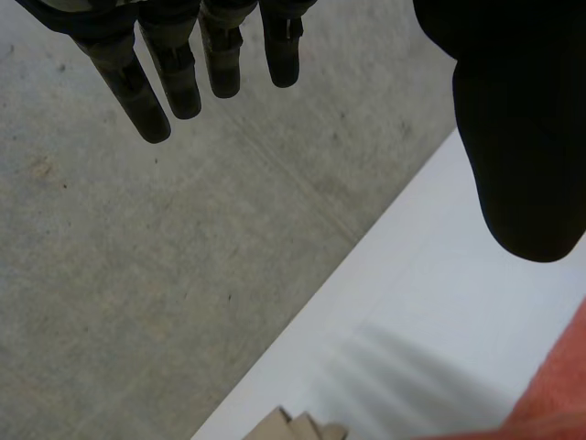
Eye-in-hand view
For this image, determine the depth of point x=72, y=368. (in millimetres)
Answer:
462 millimetres
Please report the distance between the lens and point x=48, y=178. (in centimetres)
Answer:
44.6 centimetres
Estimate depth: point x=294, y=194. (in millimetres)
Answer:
550 millimetres
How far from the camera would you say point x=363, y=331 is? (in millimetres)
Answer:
386 millimetres
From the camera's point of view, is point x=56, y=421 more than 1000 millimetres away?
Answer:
no
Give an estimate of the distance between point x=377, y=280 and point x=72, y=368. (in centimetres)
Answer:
40.7 centimetres
